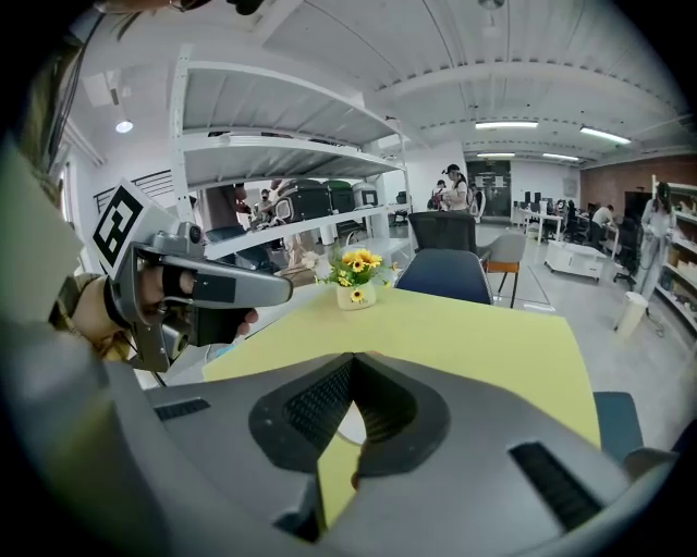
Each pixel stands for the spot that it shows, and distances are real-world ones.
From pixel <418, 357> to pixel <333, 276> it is 32.9 centimetres.
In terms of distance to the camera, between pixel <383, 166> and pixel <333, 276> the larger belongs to pixel <383, 166>.
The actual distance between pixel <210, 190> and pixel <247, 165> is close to 40.4 centimetres.
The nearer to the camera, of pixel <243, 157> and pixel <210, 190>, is pixel <243, 157>.
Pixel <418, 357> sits 30.6 centimetres from the camera.
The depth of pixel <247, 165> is 80.4 centimetres.
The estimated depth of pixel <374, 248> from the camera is 174.5 centimetres.
